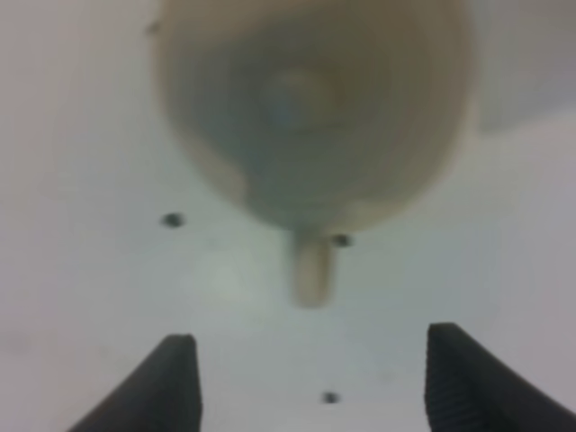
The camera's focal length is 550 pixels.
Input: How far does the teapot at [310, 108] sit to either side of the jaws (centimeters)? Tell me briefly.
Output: Maybe 0.9 centimeters to the right.
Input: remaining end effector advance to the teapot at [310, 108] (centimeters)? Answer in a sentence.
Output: The teapot at [310, 108] is 11.1 centimeters ahead.
